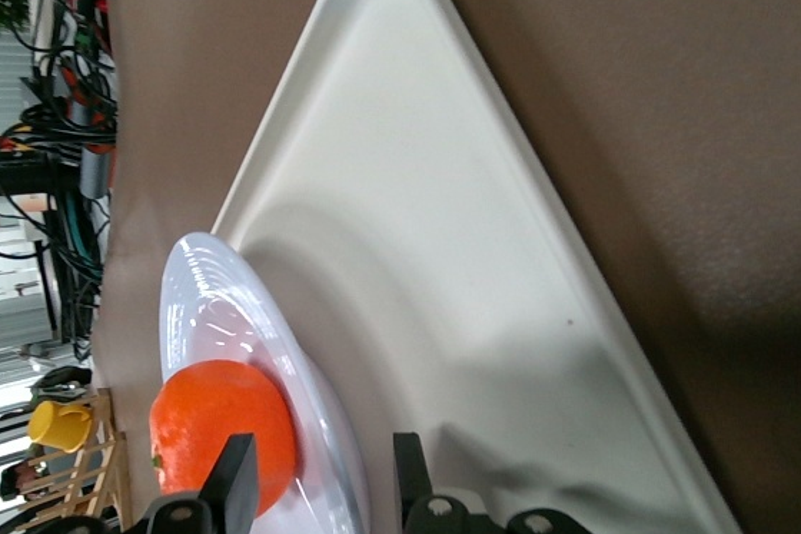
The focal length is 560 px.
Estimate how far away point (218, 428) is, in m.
0.208
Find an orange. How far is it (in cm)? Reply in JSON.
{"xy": [215, 420], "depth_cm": 21.0}
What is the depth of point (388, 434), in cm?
19.6
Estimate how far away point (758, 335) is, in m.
0.095
